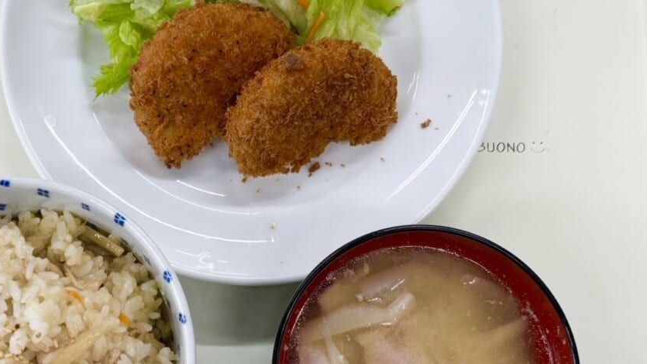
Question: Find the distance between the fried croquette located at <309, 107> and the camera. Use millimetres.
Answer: 347 millimeters

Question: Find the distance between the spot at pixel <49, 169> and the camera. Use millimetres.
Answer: 340 millimeters

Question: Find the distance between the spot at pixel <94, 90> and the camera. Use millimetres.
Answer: 363 millimeters

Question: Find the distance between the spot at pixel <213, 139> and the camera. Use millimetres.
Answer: 373 millimeters

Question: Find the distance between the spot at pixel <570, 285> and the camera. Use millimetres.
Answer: 361 millimeters

